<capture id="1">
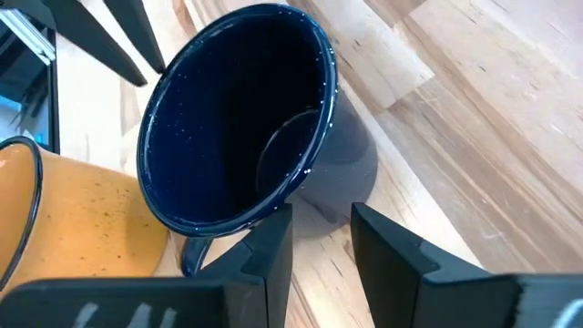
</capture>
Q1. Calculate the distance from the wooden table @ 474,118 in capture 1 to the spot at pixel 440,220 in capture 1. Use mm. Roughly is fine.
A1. 60 mm

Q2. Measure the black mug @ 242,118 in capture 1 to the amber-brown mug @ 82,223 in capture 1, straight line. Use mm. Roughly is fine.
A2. 115 mm

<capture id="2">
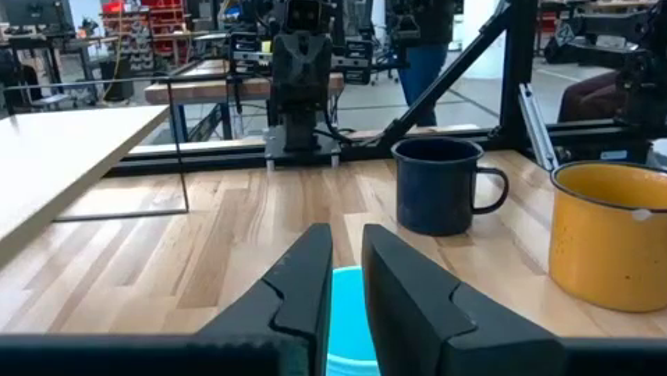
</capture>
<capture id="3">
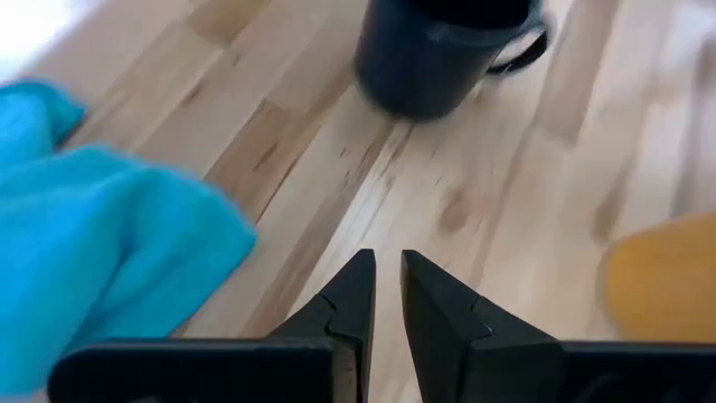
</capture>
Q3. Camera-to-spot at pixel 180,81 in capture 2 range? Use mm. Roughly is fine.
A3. 1752 mm

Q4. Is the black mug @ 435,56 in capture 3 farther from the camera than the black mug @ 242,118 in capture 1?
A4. yep

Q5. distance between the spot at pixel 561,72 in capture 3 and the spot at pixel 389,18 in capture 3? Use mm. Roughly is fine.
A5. 191 mm

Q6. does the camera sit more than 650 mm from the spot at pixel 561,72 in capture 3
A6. nope

